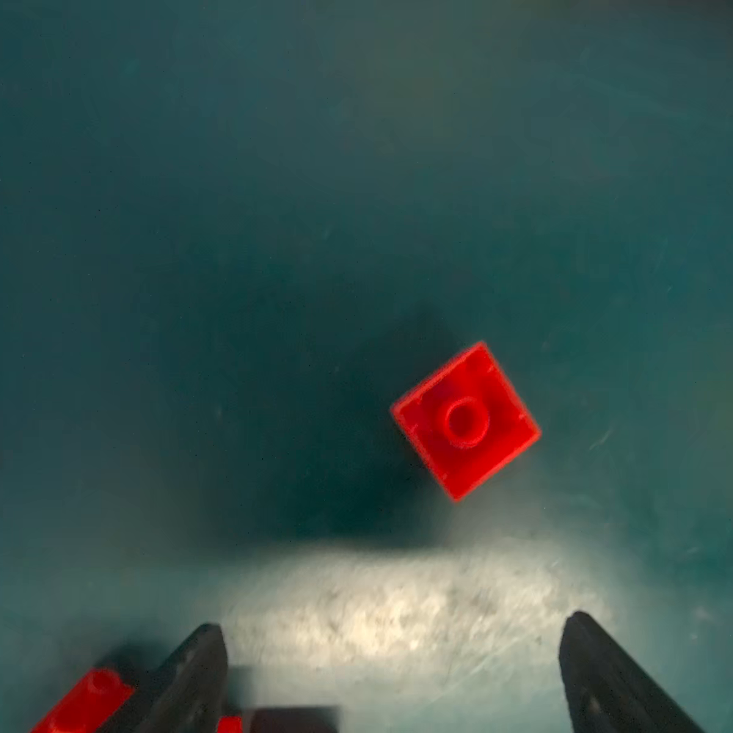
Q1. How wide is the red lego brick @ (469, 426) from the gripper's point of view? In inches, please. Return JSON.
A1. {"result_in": 1.4}

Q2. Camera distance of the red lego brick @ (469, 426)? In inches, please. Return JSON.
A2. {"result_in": 5.0}

